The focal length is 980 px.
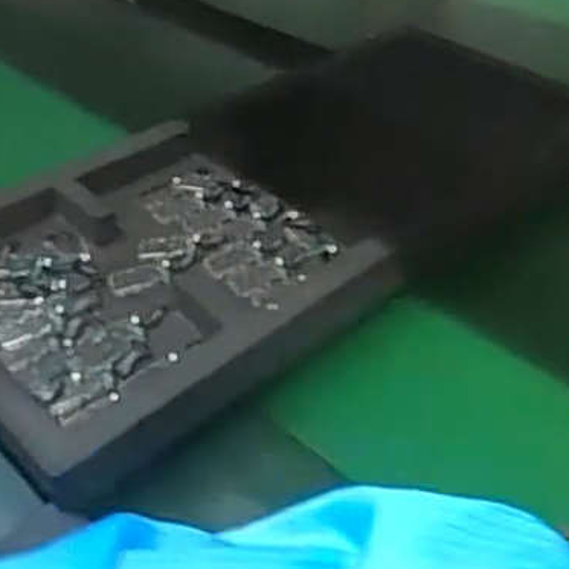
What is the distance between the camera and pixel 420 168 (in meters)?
0.711

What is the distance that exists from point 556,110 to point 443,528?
0.472 m

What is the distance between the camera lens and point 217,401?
0.536 meters

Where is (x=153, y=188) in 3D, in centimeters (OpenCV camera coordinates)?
(-9.0, -6.7, 67.5)

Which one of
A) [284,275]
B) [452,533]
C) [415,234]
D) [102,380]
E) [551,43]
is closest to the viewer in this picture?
[452,533]

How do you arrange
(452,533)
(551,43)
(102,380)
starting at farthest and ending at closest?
(551,43), (102,380), (452,533)

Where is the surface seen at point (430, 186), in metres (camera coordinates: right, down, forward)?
(0.108, -0.072, 0.710)

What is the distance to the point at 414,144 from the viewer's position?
70.9 centimetres

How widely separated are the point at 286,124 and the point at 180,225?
0.438 feet

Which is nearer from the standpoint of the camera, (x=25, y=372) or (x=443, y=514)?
(x=443, y=514)

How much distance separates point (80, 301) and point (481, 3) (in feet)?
1.893

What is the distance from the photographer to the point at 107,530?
0.311 m

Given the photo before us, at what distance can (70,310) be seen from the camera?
1.894 feet

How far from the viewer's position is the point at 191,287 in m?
0.584

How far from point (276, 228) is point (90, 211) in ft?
0.391

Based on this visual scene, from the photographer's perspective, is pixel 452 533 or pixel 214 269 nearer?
pixel 452 533

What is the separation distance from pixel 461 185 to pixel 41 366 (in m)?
0.326

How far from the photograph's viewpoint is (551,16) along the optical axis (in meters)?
0.936

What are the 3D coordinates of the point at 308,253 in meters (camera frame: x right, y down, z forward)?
(0.016, -0.020, 0.616)

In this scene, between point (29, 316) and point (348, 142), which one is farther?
point (348, 142)

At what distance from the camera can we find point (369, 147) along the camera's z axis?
0.717 meters

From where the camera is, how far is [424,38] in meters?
0.777

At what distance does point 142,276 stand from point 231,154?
0.522 ft
